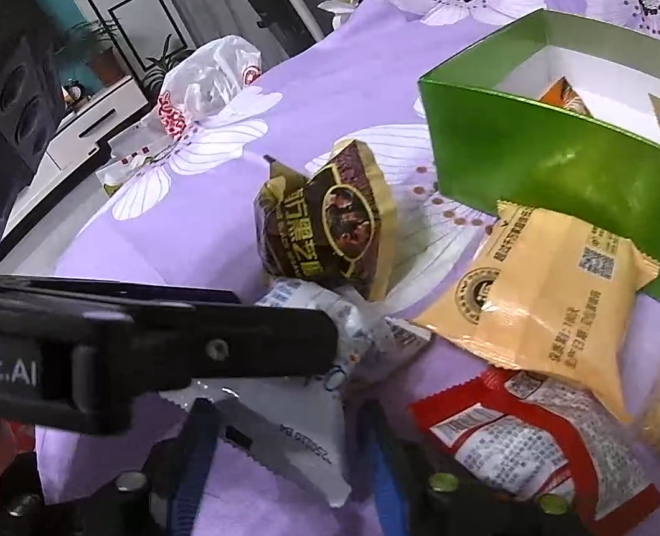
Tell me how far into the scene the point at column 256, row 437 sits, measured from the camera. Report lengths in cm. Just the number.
10
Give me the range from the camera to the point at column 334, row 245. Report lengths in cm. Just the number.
14
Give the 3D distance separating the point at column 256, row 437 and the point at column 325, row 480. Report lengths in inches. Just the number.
1
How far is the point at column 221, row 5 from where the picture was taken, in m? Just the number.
1.51
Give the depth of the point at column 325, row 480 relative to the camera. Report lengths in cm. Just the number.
10
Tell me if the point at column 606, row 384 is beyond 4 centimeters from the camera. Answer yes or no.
yes
